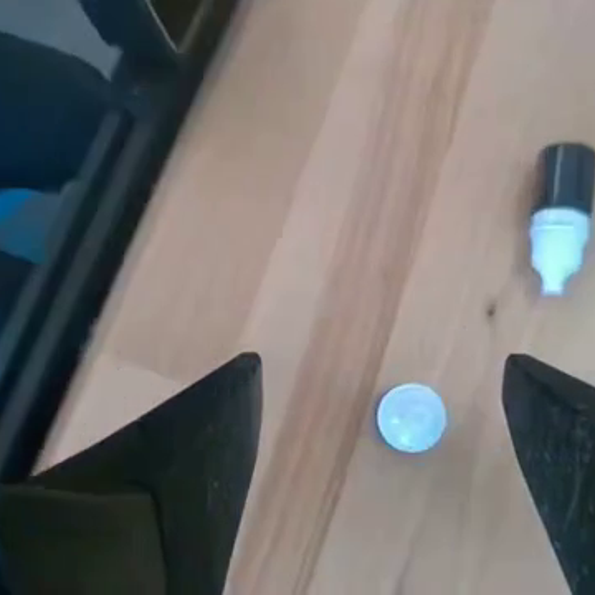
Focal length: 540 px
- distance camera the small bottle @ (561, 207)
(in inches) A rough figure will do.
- Roughly 6 inches from the viewpoint.
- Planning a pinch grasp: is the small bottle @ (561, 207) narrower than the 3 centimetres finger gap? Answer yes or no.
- yes
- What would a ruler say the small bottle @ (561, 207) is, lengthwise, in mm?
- About 48 millimetres, I think.
